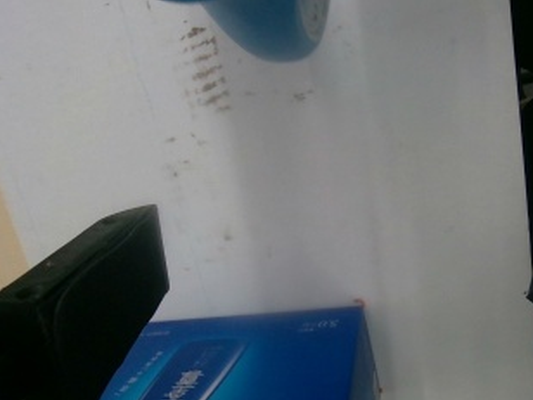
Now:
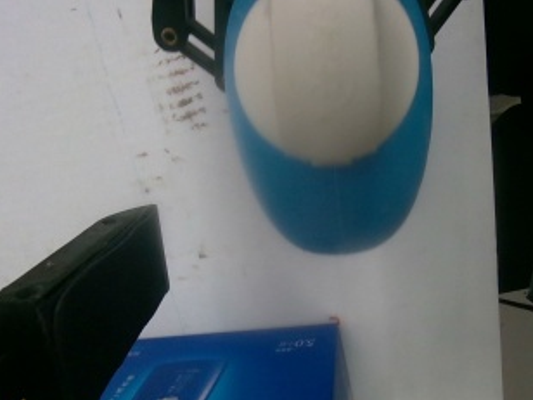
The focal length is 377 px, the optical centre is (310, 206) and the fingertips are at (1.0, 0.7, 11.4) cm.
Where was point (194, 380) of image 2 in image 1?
[218, 356]
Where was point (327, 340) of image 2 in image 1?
[351, 322]
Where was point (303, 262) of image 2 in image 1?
[327, 243]
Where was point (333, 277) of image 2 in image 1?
[357, 259]
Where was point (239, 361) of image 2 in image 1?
[262, 340]
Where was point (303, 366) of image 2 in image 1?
[324, 347]
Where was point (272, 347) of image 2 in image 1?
[295, 327]
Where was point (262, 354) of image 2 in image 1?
[284, 334]
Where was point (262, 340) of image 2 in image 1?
[285, 321]
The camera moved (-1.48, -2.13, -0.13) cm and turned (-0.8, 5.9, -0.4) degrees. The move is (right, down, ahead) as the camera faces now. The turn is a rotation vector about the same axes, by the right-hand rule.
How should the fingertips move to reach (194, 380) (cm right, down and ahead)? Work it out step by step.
Same point in image 1: (218, 356)
Lens distortion: small
Corrected for the turn = (218, 356) rotated by (0.8, -5.9, 0.4) degrees = (175, 354)
Disparity in y = 354 − 380 = -26 px
Pixels from centre = 354 − 206 = 148 px
Depth = (focal length × move down − pixels from centre × move ahead) ÷ disparity = (377 × (-2.13) − 148 × (-0.13)) ÷ (-26) = (-803.01 − (-19.24)) ÷ (-26) = -783.77 ÷ (-26) = 30.1 cm
Right of the camera = (x − centre x) × depth ÷ focal length = (194 − 310) × 30.1 ÷ 377 = -9.3 cm
Down from the camera = (y − centre y) × depth ÷ focal length = (380 − 206) × 30.1 ÷ 377 = 13.9 cm
Offset = (right, down, depth) − fingertips = (-9.3, 13.9, 30.1) − (1.0, 0.7, 11.4) = (-10.3, 13.2, 18.7) cm
Between the fingers? no
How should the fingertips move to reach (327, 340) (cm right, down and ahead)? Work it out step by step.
Same point in image 1: (351, 322)
Lens distortion: small
Corrected for the turn = (351, 322) rotated by (0.8, -5.9, 0.4) degrees = (311, 316)
Disparity in y = 316 − 340 = -24 px
Pixels from centre = 316 − 206 = 110 px
Depth = (focal length × move down − pixels from centre × move ahead) ÷ disparity = (377 × (-2.13) − 110 × (-0.13)) ÷ (-24) = (-803.01 − (-14.3)) ÷ (-24) = -788.71 ÷ (-24) = 32.9 cm
Right of the camera = (x − centre x) × depth ÷ focal length = (327 − 310) × 32.9 ÷ 377 = 1.5 cm
Down from the camera = (y − centre y) × depth ÷ focal length = (340 − 206) × 32.9 ÷ 377 = 11.7 cm
Offset = (right, down, depth) − fingertips = (1.5, 11.7, 32.9) − (1.0, 0.7, 11.4) = (0.5, 11.0, 21.5) cm
Between the fingers? no
